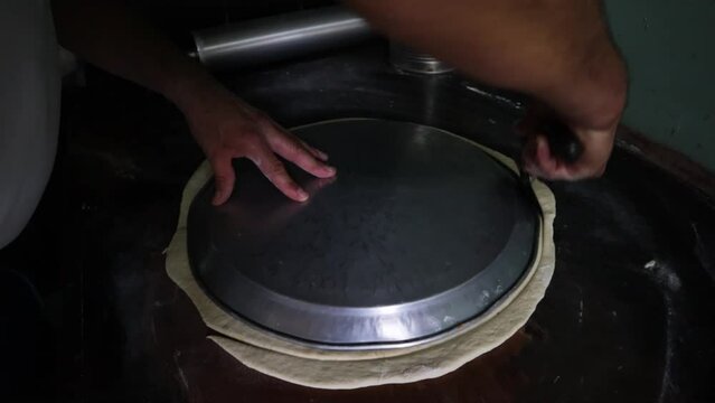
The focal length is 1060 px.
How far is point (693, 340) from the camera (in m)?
1.143
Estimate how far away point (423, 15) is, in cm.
83.9
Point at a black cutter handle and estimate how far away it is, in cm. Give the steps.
Location: (561, 140)
Edge pixels: (543, 120), (577, 159)
Apparent size = sqrt((577 - 543)^2 + (159 - 120)^2) = 52 px
True size: about 5.7 cm
Depth = focal length * true size / apparent size = 1060 * 5.7 / 52 = 116.2 cm
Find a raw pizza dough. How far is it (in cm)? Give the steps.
Location: (365, 361)
Edge pixels: (207, 324), (533, 310)
Apparent size = sqrt((533 - 207)^2 + (324 - 310)^2) = 326 px
True size: about 34.7 cm
Depth = focal length * true size / apparent size = 1060 * 34.7 / 326 = 112.8 cm
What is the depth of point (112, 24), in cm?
141.3
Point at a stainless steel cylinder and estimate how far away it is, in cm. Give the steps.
Location: (279, 36)
Edge pixels: (196, 52), (368, 25)
Apparent size = sqrt((368 - 196)^2 + (52 - 25)^2) = 174 px
True size: about 25.3 cm
Depth = focal length * true size / apparent size = 1060 * 25.3 / 174 = 154.1 cm
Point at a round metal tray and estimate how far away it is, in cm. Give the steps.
Location: (369, 237)
Edge pixels: (191, 261), (537, 214)
Apparent size = sqrt((537 - 191)^2 + (261 - 214)^2) = 349 px
True size: about 39.2 cm
Depth = focal length * true size / apparent size = 1060 * 39.2 / 349 = 119.1 cm
